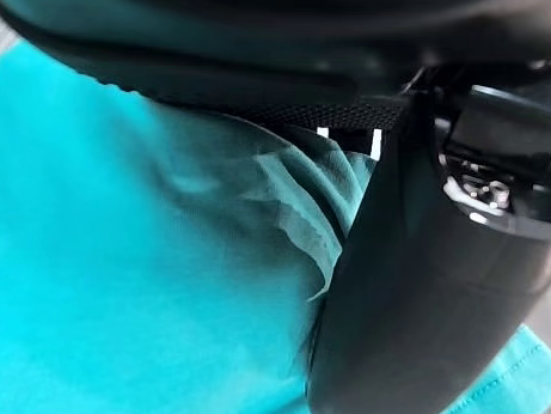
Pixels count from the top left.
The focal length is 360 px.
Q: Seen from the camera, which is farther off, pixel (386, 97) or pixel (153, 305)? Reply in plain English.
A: Farther: pixel (153, 305)
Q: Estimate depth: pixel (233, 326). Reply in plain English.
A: About 0.095 meters from the camera.
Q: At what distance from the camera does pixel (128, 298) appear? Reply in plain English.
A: About 0.099 meters.
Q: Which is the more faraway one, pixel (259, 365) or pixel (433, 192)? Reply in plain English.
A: That's pixel (259, 365).
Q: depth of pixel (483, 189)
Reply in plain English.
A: Pixel (483, 189) sits about 0.067 meters away.
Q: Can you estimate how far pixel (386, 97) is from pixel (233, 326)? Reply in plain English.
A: That's roughly 0.066 meters.
